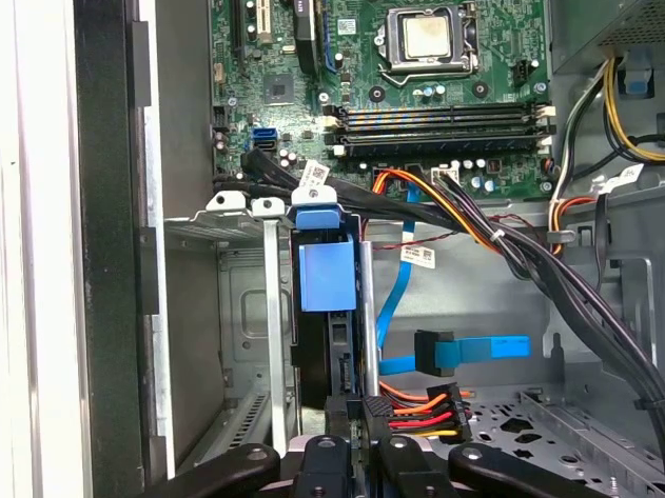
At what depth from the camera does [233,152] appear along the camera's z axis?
0.30 meters

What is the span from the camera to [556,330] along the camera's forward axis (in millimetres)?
258

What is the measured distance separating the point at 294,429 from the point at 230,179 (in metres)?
0.16

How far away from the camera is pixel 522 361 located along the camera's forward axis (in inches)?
12.45

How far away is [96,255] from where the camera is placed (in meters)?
0.14

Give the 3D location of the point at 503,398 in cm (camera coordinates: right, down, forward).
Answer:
(12.8, 11.2, 31.0)

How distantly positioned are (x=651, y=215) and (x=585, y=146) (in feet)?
0.38

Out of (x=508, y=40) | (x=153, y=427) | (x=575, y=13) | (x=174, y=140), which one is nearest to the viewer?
(x=153, y=427)

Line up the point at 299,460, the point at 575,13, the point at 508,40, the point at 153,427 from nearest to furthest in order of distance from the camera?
1. the point at 299,460
2. the point at 153,427
3. the point at 575,13
4. the point at 508,40

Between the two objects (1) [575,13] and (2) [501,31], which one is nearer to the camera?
(1) [575,13]

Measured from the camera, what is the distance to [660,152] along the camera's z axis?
0.31 meters

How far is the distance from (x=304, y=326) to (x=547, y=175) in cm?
22.5

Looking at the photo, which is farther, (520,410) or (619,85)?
(619,85)

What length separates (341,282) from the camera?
162mm

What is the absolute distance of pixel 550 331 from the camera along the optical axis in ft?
0.85

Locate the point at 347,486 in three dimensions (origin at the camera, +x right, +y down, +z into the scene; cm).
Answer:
(0.3, 5.2, 8.9)

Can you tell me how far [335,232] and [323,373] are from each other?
0.185ft

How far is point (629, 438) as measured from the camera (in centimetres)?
23.6

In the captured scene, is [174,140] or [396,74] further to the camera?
[396,74]

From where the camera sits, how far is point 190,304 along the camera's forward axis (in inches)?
9.57

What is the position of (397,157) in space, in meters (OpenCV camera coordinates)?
(0.047, -0.065, 0.300)

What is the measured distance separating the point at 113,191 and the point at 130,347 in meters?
0.06

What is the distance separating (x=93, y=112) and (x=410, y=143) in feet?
0.62
